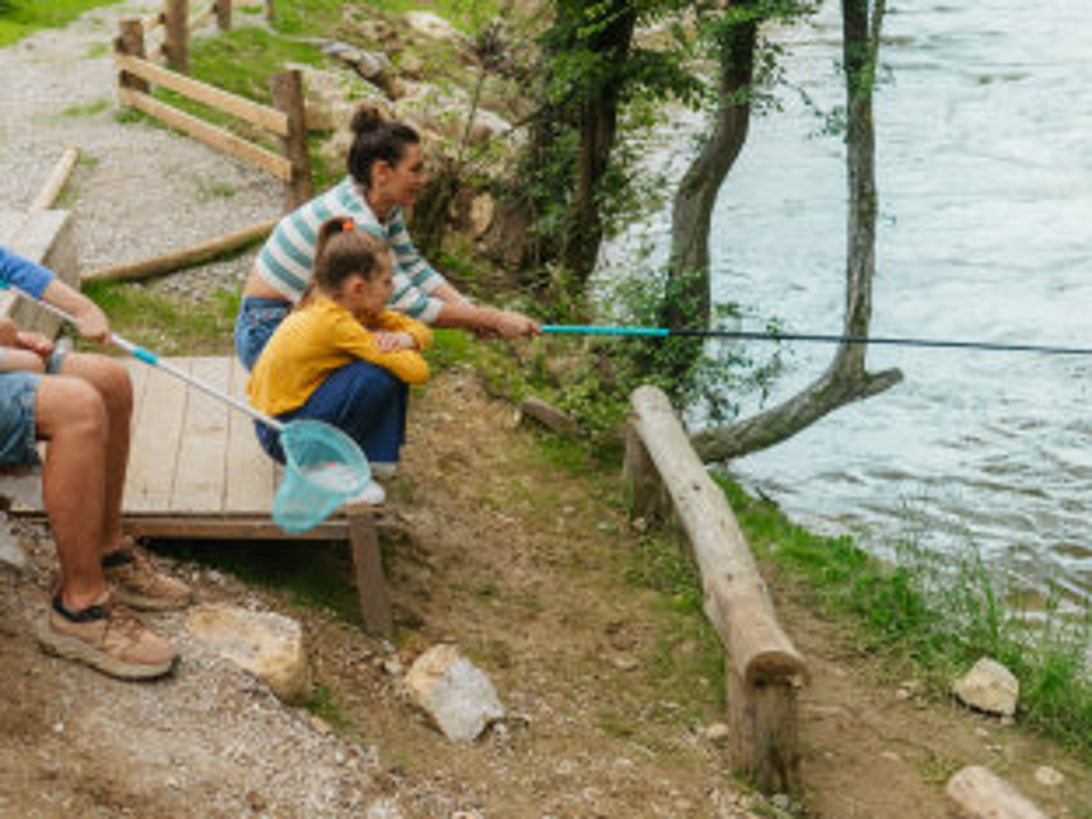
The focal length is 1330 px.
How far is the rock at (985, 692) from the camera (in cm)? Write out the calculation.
Edges: (952, 681), (1017, 710)
True size ≈ 26.8 cm
Apparent size = √((1017 - 952)² + (710 - 681)²) = 71 px
Depth = focal length · true size / apparent size = 1330 · 26.8 / 71 = 502.0 cm
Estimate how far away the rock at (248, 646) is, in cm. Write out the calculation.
Edges: (187, 615), (311, 690)
True size ≈ 41.4 cm
Apparent size = √((311 - 187)² + (690 - 615)²) = 145 px
Depth = focal length · true size / apparent size = 1330 · 41.4 / 145 = 379.7 cm
